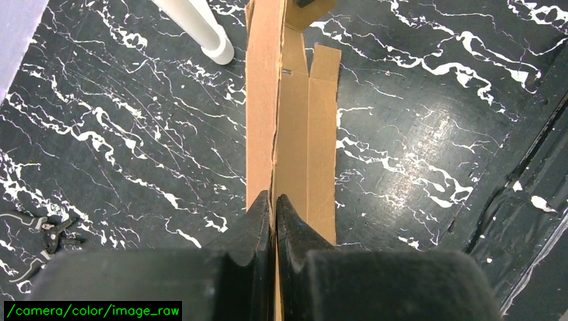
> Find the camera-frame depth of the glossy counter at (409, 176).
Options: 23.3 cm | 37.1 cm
37.1 cm
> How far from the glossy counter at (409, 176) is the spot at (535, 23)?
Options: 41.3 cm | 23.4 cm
23.4 cm
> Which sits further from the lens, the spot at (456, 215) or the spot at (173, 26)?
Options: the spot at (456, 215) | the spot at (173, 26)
the spot at (173, 26)
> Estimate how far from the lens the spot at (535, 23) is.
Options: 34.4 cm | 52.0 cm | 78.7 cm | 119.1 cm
34.4 cm
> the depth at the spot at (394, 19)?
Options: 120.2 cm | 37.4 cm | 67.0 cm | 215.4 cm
37.4 cm
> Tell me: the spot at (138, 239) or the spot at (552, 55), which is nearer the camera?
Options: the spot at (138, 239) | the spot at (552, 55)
the spot at (552, 55)
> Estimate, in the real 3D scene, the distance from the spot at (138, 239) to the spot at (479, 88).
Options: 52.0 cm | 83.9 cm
52.0 cm
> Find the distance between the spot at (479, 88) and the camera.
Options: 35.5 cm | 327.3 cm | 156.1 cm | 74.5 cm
35.5 cm
